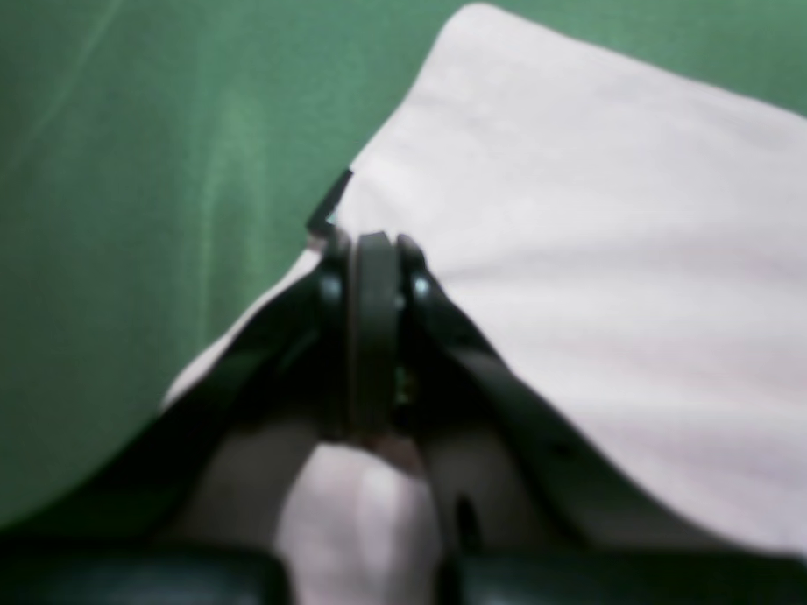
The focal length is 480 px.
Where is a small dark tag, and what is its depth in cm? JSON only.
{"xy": [329, 204], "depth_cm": 11.9}
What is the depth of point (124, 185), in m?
0.131
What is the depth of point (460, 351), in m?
0.080
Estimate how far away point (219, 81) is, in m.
0.139
